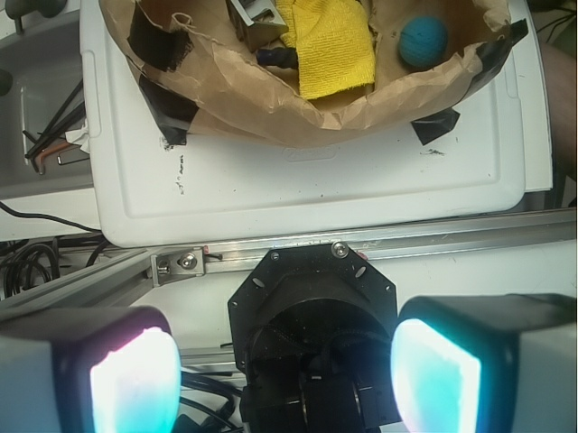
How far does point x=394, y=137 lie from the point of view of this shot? 10.9 inches
